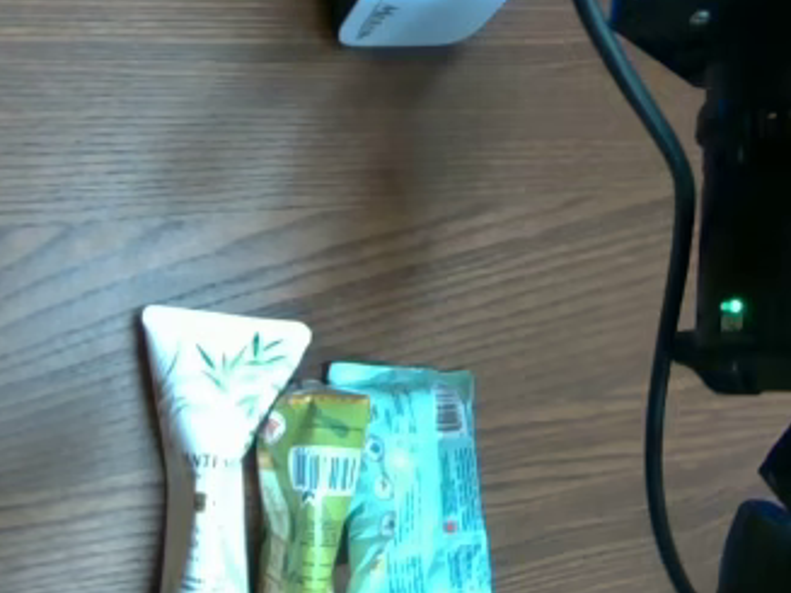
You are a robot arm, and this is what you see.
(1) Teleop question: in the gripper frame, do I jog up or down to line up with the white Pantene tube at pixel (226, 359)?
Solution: down
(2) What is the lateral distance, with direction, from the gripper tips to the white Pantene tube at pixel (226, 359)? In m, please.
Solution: left by 0.03 meters
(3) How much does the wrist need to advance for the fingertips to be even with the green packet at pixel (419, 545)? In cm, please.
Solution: around 21 centimeters
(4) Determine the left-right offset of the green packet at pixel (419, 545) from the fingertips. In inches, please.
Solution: right by 2 inches
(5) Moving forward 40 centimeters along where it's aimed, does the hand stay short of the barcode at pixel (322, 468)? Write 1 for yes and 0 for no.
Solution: 0
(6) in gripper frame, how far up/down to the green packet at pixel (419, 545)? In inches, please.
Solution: down by 8 inches
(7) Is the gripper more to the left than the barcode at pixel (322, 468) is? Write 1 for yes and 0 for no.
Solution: 1
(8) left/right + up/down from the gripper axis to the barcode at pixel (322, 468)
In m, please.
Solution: right by 0.01 meters, down by 0.16 meters
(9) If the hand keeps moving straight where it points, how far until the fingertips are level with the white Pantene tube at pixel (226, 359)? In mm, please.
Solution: around 238 millimeters
